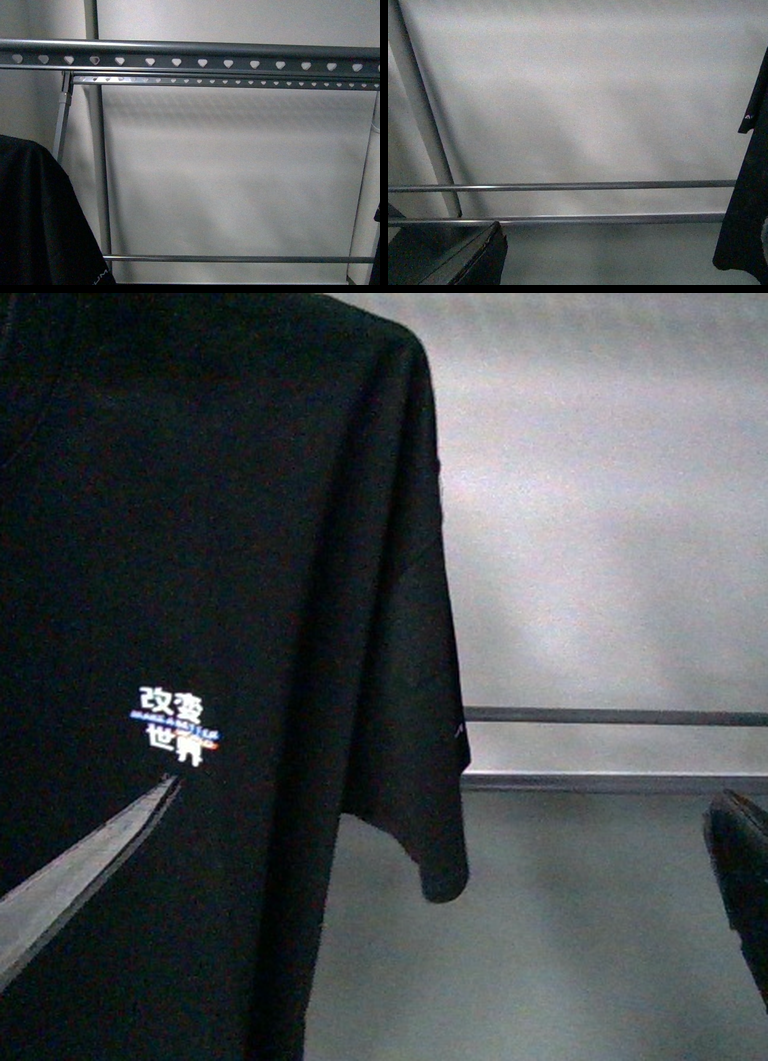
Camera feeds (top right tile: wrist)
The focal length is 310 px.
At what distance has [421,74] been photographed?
1531mm

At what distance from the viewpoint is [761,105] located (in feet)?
2.094

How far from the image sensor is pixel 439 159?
1725 millimetres

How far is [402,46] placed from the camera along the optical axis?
4.670 ft

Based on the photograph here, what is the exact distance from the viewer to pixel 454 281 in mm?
73

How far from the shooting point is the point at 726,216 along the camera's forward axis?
802 millimetres

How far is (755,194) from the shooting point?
71.2cm

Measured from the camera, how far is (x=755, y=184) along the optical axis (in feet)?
2.307

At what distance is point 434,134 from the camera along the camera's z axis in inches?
65.67
